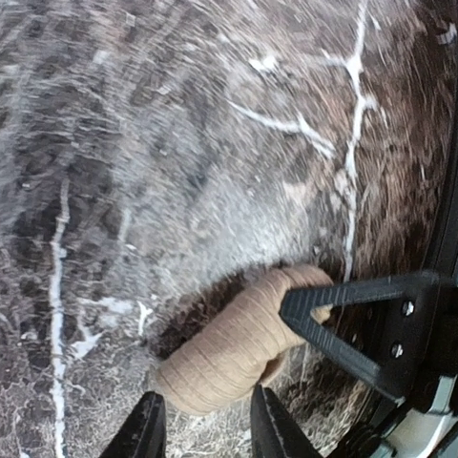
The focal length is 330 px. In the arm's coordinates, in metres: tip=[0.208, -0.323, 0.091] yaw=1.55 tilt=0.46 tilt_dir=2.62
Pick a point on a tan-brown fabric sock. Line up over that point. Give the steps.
Tan-brown fabric sock: pixel (238, 352)
Going straight down, the gripper lands at: (178, 341)
Error right in the picture ≈ 0.025 m
Error up in the picture ≈ -0.003 m
Picture right, in the arm's axes = (cos(yaw), sin(yaw)) = (cos(1.55), sin(1.55)) = (0.021, 1.000)
Picture up, in the arm's axes = (-sin(yaw), cos(yaw)) = (-1.000, 0.021)
Move = error right × picture right + error up × picture up = 0.025 × (0.021, 1.000) + (-0.003) × (-1.000, 0.021) = (0.004, 0.025) m
New position = tip + move = (0.208, -0.323) + (0.004, 0.025) = (0.212, -0.298) m
Distance to move = √(0.004² + 0.025²) = 0.025 m
Lined up to begin with (within 0.02 m)? 0.025 ≥ 0.02, so no
